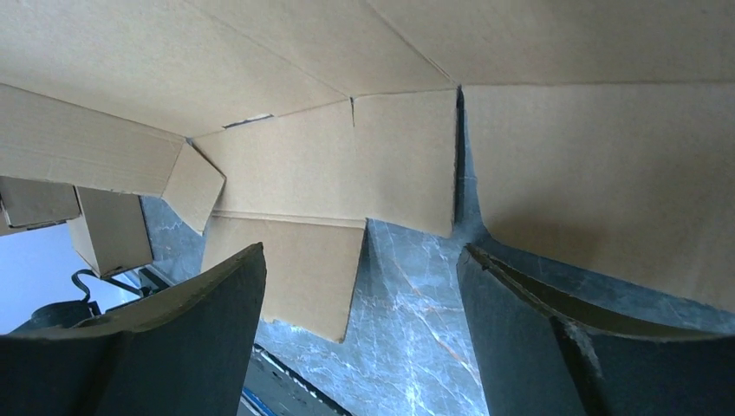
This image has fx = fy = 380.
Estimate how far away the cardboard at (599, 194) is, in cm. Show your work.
True size ≈ 5.7 cm
Endpoints: (599, 86), (599, 271)
Size in the image = 271 − 86 = 185 px
Distance from the camera = focal length × true size ÷ size in the image = 380 × 5.7 ÷ 185 = 11.7 cm
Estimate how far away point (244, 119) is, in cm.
23.5
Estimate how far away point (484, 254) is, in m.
0.130
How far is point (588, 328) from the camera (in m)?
0.067
